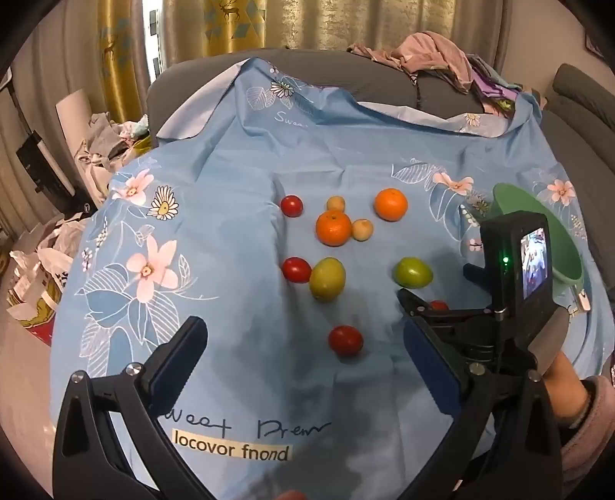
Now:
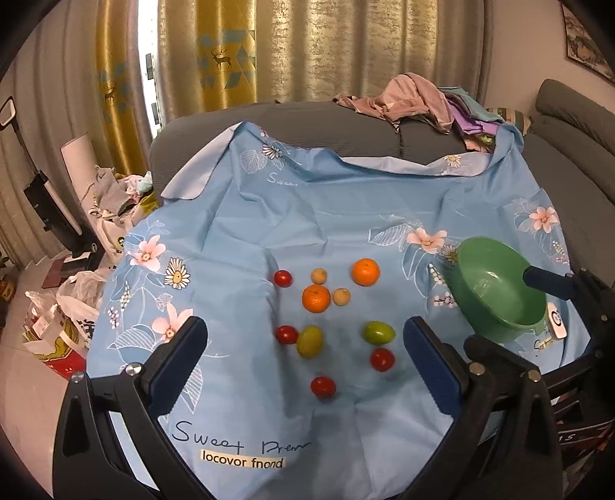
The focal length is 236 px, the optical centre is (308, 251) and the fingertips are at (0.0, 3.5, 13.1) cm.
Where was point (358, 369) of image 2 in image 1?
[390, 318]
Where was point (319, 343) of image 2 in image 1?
[340, 281]
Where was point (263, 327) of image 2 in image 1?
[266, 258]
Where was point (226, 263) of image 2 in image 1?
[223, 189]
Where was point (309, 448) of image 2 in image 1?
[328, 430]
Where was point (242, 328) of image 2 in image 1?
[239, 261]
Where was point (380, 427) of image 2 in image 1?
[423, 396]
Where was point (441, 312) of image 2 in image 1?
[478, 258]
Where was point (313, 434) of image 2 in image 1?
[333, 409]
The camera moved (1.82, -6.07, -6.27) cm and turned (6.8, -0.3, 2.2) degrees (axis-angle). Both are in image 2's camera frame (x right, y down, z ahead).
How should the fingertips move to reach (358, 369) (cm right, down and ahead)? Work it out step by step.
Same point in image 1: (390, 318)
Lens distortion: noticeable, but triangulation still works here
With the camera's turn undone = (390, 318) rotated by (-6.8, 0.3, -2.2) degrees = (398, 346)
Shift in x = 398 - 358 = 40 px
Pixels from centre = 398 - 308 = 90 px
Depth = (focal length * move right - pixels from centre * move ahead) / shift = (236 * 1.82 - 90 * (-6.27)) / 40 = (429.52 - (-564.3)) / 40 = 993.82 / 40 = 24.8 cm
Right of the camera: about 5.9 cm
Down from the camera: about 13.9 cm
From the fingertips = (right, down, depth) - fingertips = (5.9, 13.9, 24.8) - (0.0, 3.5, 13.1) = (5.9, 10.4, 11.7) cm
Between the fingers? no
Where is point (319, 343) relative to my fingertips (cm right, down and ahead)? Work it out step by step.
Same point in image 1: (340, 281)
Lens distortion: too large to triangulate
Estimated depth: about 26.5 cm
Right of the camera: about 1.3 cm
Down from the camera: about 11.0 cm
From the fingertips = (right, down, depth) - fingertips = (1.3, 11.0, 26.5) - (0.0, 3.5, 13.1) = (1.3, 7.5, 13.4) cm
Between the fingers? no
